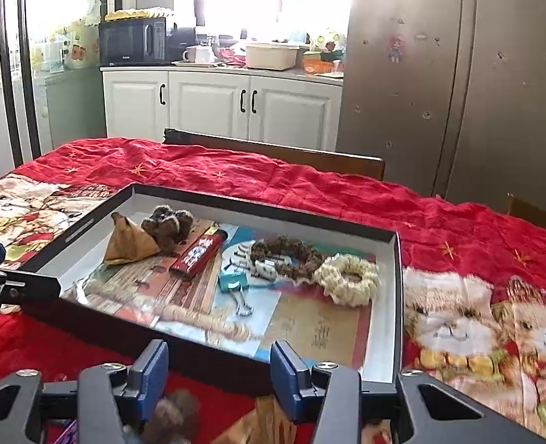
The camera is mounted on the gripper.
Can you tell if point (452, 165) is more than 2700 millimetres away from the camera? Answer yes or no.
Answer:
No.
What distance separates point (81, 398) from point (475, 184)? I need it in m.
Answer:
1.486
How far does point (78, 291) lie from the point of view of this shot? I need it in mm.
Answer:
311
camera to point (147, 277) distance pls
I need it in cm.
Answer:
35.2
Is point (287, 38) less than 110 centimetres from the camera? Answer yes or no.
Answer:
No.
